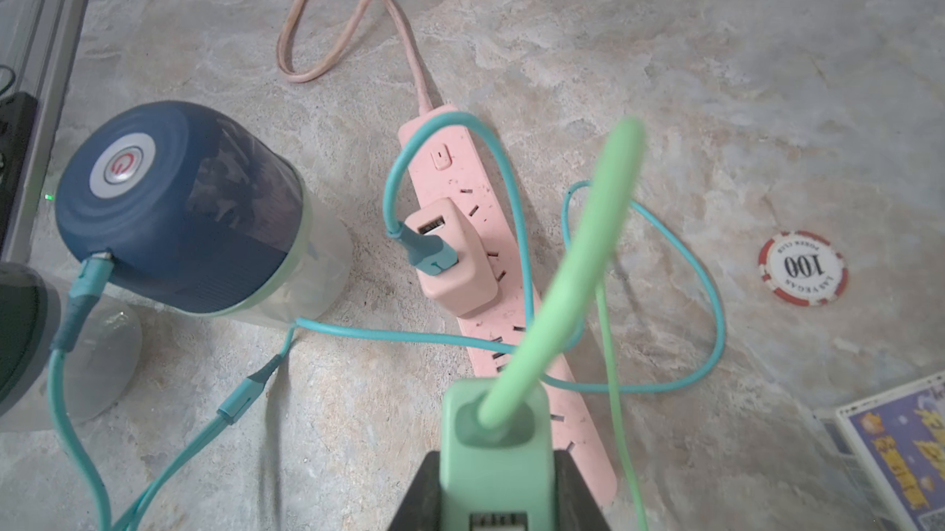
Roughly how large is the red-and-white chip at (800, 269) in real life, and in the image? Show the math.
Real size ≈ 4.3 cm
Opposite edges: (776, 293), (830, 243)
Apparent size = √((830 - 776)² + (293 - 243)²) = 74 px
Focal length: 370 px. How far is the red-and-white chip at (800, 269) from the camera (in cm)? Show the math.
Distance = focal length × real size / apparent size = 370 × 4.3 / 74 = 21.5 cm
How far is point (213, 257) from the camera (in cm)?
16.3
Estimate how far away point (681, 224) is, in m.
0.23
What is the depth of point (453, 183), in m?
0.23
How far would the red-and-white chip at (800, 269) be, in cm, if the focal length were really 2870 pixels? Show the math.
Distance = focal length × real size / apparent size = 2870 × 4.3 / 74 = 166.8 cm
